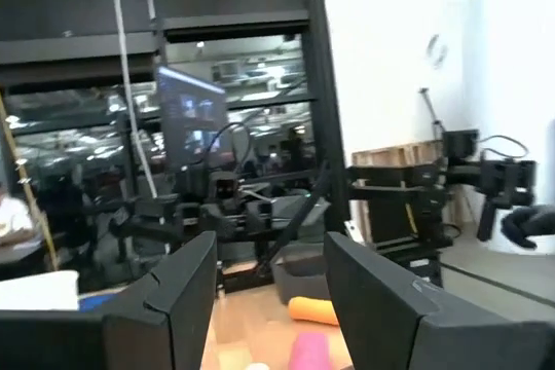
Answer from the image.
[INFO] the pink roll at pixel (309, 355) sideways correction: 8.1 cm right
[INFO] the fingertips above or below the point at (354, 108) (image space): below
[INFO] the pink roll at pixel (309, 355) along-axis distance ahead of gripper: 22.2 cm
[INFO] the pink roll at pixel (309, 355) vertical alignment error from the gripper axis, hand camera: 28.4 cm down
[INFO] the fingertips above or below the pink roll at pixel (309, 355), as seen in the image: above
